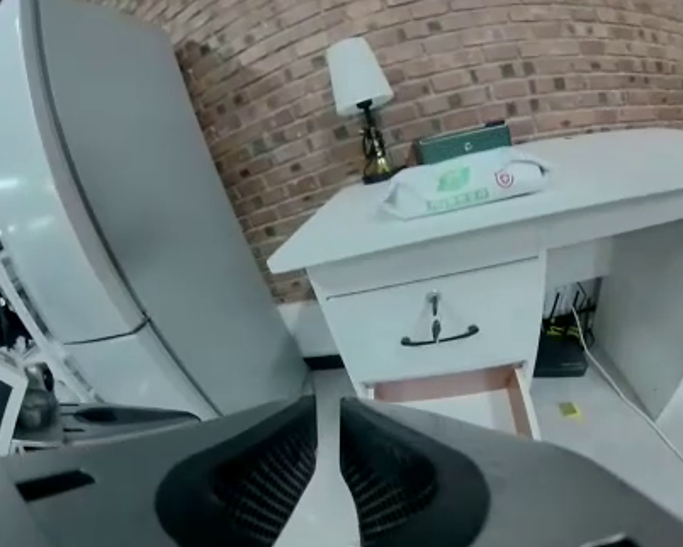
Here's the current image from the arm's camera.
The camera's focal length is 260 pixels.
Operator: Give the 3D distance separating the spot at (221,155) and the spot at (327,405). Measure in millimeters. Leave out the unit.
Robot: 1105
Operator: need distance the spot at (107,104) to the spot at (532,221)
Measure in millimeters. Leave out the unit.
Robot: 896
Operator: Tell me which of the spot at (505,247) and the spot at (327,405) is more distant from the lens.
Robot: spot at (327,405)
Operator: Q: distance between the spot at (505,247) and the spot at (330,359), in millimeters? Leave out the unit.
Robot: 1003
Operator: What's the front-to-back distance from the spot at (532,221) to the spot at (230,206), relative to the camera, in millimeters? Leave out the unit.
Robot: 586
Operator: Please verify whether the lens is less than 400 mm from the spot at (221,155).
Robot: No
